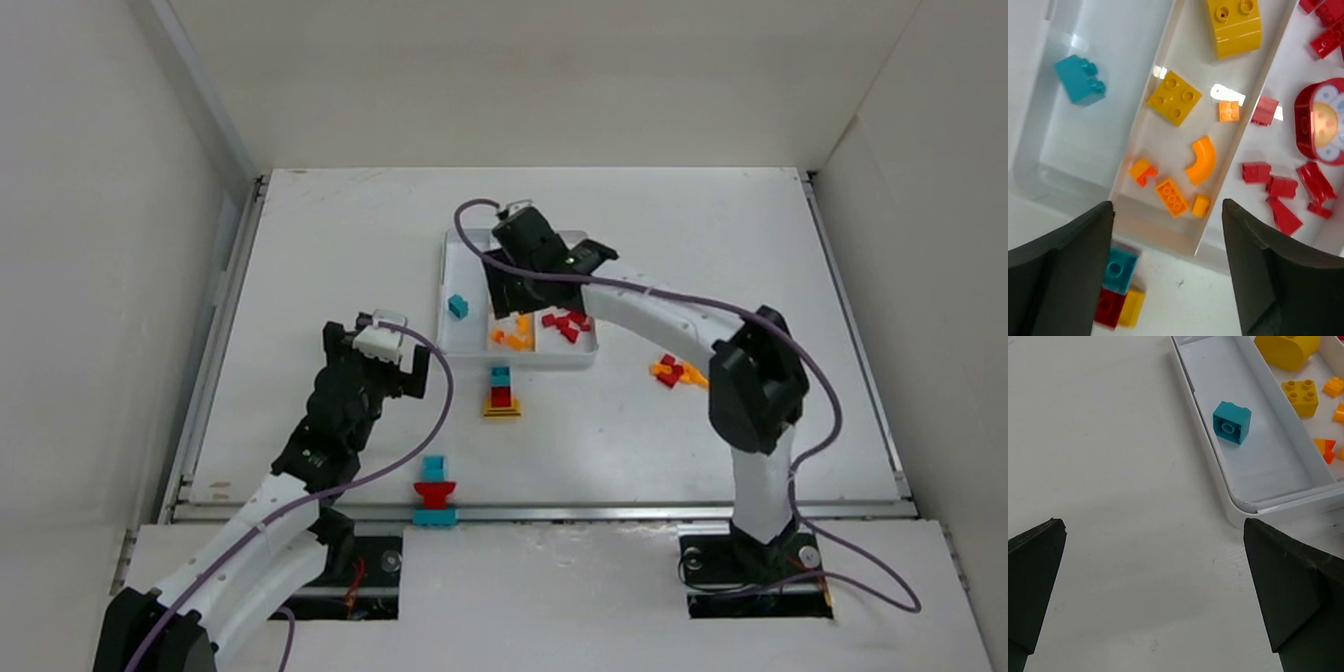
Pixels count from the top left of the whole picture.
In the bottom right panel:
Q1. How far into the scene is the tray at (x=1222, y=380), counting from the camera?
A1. Roughly 350 mm

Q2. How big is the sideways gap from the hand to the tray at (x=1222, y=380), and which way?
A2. 74 mm right

